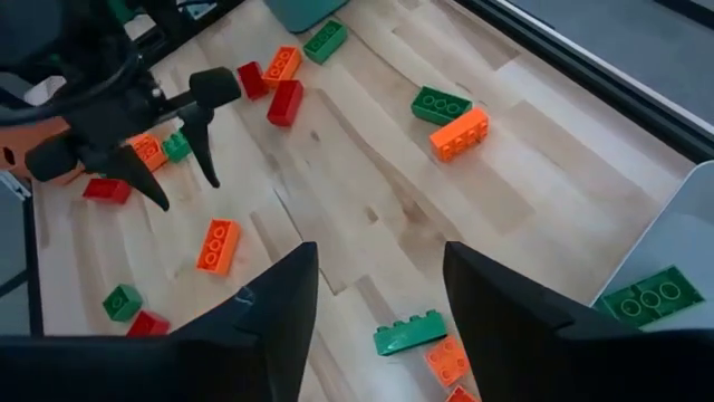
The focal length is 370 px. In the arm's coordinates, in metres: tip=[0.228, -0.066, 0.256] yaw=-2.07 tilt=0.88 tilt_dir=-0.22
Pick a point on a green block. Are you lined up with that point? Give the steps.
Green block: pixel (640, 300)
Spot straight below the gripper: (457, 343)
Offset right in the picture ≈ 0.146 m
Offset up in the picture ≈ 0.024 m
Picture right, in the arm's axes = (cos(yaw), sin(yaw)) = (cos(-2.07), sin(-2.07)) = (-0.479, -0.878)
Picture up, in the arm's axes = (-sin(yaw), cos(yaw)) = (0.878, -0.479)
Move = offset right × picture right + offset up × picture up = 0.146 × (-0.479, -0.878) + 0.024 × (0.878, -0.479) = (-0.049, -0.140) m
Goal = tip + move = (0.228, -0.066) + (-0.049, -0.140) = (0.179, -0.206) m
Distance to move = √((-0.049)² + (-0.140)²) = 0.148 m
Lined up (within 0.02 m)? 0.148 ≥ 0.02, so no
